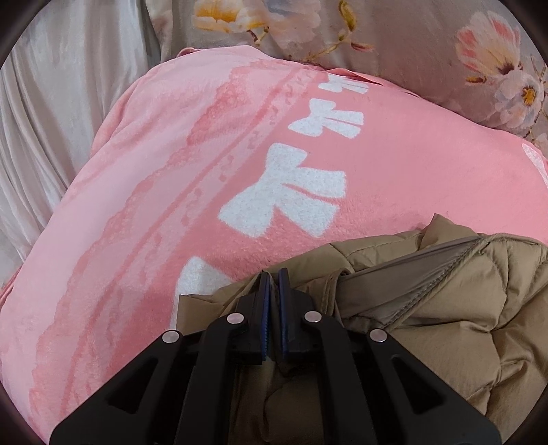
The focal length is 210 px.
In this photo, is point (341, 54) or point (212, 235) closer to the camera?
point (212, 235)

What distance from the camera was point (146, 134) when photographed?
10.36 inches

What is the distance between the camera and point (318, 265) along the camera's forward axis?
119mm

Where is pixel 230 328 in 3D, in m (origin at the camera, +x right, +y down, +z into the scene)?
(-0.016, 0.039, 0.068)

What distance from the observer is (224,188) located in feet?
0.62

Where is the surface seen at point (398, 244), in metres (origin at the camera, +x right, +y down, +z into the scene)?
(0.084, 0.015, 0.124)

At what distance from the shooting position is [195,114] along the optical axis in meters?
0.26

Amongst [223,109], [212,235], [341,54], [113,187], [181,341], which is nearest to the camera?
[181,341]

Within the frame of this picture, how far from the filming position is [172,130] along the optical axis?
26.1cm

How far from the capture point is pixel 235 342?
0.217 ft

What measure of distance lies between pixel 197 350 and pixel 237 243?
93 millimetres

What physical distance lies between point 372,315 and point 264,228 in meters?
0.10

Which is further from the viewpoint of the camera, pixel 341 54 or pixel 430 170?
pixel 341 54

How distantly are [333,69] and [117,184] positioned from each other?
1.504ft

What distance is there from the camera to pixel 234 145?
0.775 feet

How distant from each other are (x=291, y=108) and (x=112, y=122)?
34.9cm

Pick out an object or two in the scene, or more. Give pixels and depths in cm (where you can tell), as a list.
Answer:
- tan quilted puffer jacket (445,308): 7.9 cm
- grey floral quilt (411,45)
- pink fleece blanket (171,205): 18.3 cm

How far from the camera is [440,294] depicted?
0.269 ft
